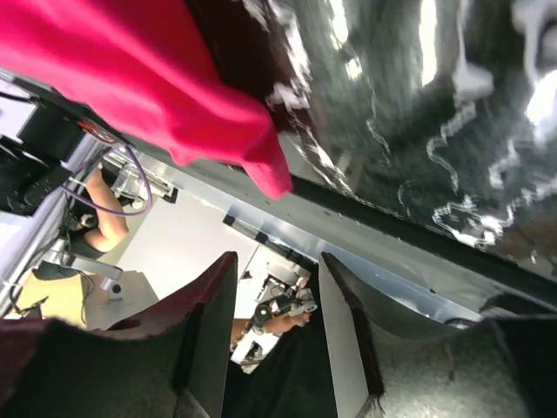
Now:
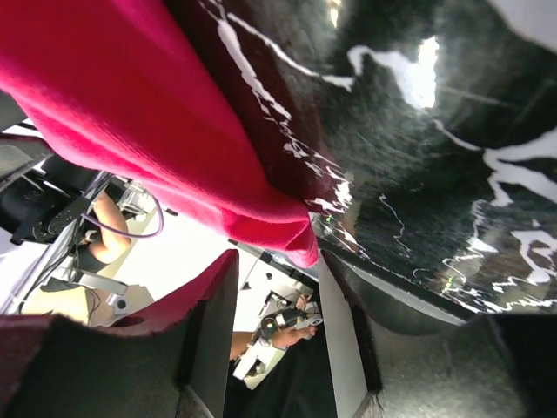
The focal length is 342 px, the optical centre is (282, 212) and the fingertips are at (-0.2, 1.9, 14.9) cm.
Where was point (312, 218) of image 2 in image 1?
[280, 135]
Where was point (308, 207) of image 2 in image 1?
[270, 113]
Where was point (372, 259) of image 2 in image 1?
[354, 192]
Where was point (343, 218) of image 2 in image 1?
[310, 118]
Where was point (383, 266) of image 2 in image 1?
[367, 201]
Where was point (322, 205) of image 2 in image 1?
[284, 100]
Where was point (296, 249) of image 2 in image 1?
[257, 162]
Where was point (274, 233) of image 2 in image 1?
[230, 136]
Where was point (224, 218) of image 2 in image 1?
[169, 118]
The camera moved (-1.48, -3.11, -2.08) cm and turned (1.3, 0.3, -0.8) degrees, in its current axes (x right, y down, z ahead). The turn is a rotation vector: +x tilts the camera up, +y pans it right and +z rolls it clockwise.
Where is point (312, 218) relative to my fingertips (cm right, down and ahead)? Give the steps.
Same point in image 1: (280, 135)
Lens distortion: small
With the camera's turn undone = (280, 135) rotated by (-1.3, -0.3, 0.8) degrees = (279, 143)
Disparity in y = 143 - 218 = -75 px
Pixels from centre = 143 - 212 = -69 px
Depth = (focal length · move down - pixels from centre · move ahead) / disparity = (342 · (-3.11) - (-69) · (-2.08)) / (-75) = (-1063.62 - 143.52) / (-75) = -1207.14 / (-75) = 16.1 cm
Right of the camera = (x - centre x) · depth / focal length = (312 - 282) · 16.1 / 342 = 1.4 cm
Down from the camera = (y - centre y) · depth / focal length = (218 - 212) · 16.1 / 342 = 0.3 cm
Offset = (right, down, depth) - fingertips = (1.4, 0.3, 16.1) - (-0.2, 1.9, 14.9) = (1.6, -1.6, 1.2) cm
Would closing now pinch that exact spot? no
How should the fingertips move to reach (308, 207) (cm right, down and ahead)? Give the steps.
Same point in image 1: (270, 113)
Lens distortion: small
With the camera's turn undone = (270, 113) rotated by (-1.3, -0.3, 0.8) degrees = (270, 121)
Disparity in y = 121 - 207 = -86 px
Pixels from centre = 121 - 212 = -91 px
Depth = (focal length · move down - pixels from centre · move ahead) / disparity = (342 · (-3.11) - (-91) · (-2.08)) / (-86) = (-1063.62 - 189.28) / (-86) = -1252.9 / (-86) = 14.6 cm
Right of the camera = (x - centre x) · depth / focal length = (308 - 282) · 14.6 / 342 = 1.1 cm
Down from the camera = (y - centre y) · depth / focal length = (207 - 212) · 14.6 / 342 = -0.2 cm
Offset = (right, down, depth) - fingertips = (1.1, -0.2, 14.6) - (-0.2, 1.9, 14.9) = (1.3, -2.1, -0.3) cm
Would closing now pinch that exact spot? maybe
